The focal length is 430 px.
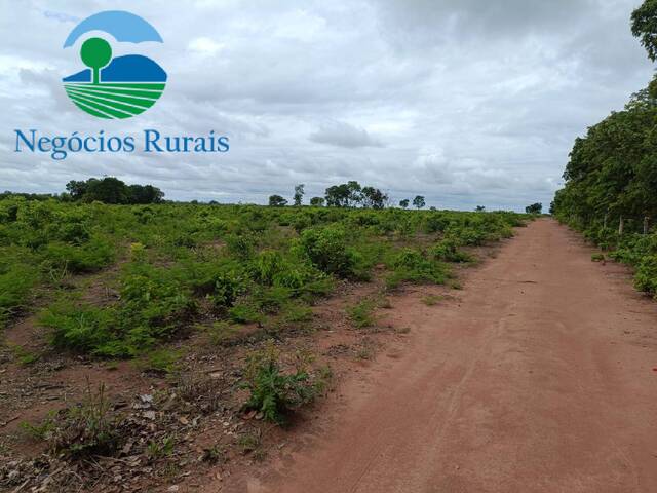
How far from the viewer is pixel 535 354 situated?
541cm

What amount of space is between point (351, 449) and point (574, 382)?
2755mm

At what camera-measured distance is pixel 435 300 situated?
820 centimetres

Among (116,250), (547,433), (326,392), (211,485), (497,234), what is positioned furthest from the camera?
(497,234)

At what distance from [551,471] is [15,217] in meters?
17.8

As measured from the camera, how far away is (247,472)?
121 inches

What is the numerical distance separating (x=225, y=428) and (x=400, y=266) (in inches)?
291

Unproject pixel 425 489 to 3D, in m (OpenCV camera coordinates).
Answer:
(0.66, 1.65, 2.91)

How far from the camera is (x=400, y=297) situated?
846cm

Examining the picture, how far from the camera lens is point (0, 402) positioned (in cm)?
391

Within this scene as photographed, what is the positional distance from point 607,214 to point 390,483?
807 inches

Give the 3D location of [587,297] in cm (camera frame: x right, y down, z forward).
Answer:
(535, 105, 886)

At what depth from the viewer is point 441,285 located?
31.8 ft

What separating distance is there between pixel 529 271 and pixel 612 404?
842cm

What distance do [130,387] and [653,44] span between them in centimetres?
1124

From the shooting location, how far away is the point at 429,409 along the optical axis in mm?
4004

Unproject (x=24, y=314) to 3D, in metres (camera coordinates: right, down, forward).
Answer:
(-4.41, 0.99, 6.21)

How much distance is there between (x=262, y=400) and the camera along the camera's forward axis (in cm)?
372

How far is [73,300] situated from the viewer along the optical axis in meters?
6.22

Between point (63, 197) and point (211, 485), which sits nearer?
point (211, 485)

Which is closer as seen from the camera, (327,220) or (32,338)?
(32,338)

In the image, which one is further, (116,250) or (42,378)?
(116,250)

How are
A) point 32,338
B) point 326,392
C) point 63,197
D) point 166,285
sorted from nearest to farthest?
point 326,392 → point 32,338 → point 166,285 → point 63,197
